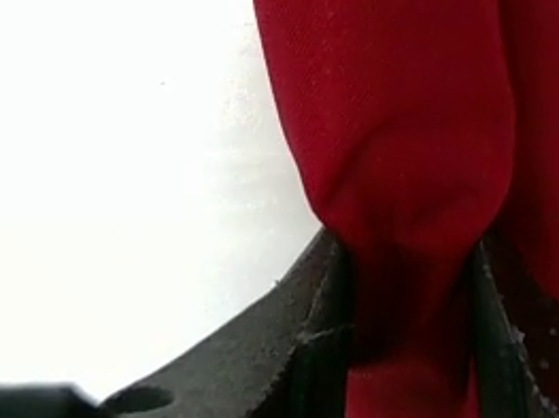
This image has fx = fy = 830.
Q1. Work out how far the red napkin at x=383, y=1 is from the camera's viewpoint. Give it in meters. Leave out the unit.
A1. 0.121

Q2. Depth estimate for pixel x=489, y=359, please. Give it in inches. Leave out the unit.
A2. 4.4

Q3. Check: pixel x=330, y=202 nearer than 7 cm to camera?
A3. No.

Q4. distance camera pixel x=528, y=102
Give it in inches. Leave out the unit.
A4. 5.4

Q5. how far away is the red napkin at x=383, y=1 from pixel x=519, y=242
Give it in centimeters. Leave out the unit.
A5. 5.3

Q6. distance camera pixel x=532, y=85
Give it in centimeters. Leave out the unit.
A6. 13.6

